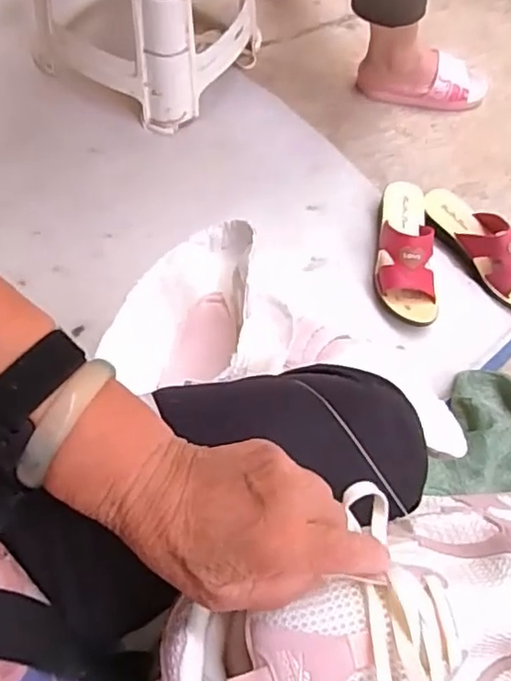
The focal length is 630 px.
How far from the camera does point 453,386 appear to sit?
862 mm

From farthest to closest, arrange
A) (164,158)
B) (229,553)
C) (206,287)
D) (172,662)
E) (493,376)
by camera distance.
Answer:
(164,158) > (493,376) > (206,287) > (172,662) > (229,553)

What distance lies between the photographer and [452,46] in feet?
3.661

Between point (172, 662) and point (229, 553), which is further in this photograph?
point (172, 662)

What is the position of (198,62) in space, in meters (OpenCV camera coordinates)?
(-0.086, -0.427, 0.946)

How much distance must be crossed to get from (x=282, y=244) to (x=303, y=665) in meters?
0.704

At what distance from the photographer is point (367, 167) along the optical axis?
3.336 ft

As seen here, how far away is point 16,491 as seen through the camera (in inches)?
12.52

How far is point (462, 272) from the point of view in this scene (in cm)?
94.0

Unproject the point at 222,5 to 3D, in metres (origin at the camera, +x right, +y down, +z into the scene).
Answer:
(-0.057, -0.592, 1.084)

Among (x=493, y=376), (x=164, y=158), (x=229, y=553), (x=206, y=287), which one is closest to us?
(x=229, y=553)

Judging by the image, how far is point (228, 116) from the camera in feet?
3.308

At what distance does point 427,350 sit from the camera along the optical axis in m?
0.881

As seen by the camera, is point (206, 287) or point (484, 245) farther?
point (484, 245)

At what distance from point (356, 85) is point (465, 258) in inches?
14.76

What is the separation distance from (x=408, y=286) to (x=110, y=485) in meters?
0.647

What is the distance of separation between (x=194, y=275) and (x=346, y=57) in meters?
0.712

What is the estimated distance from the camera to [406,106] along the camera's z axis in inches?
41.86

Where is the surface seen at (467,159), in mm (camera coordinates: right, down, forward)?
(357, -307, 1032)

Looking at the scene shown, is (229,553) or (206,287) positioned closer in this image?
(229,553)

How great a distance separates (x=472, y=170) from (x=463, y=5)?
0.394 metres

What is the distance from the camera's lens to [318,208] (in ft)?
3.157

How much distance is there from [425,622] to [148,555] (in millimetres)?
143
